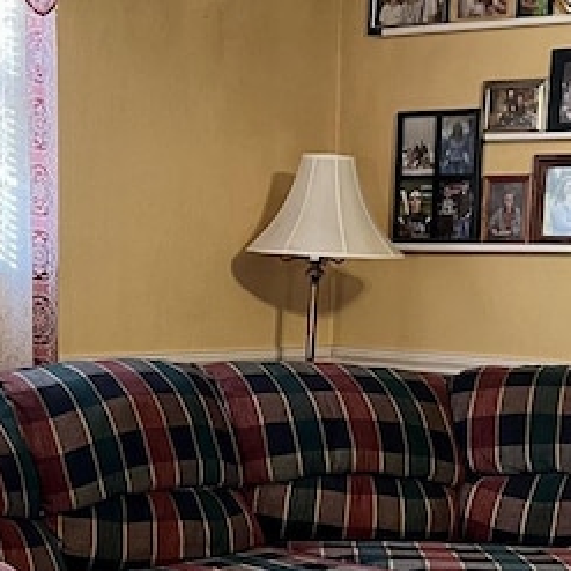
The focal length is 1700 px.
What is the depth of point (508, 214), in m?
4.930
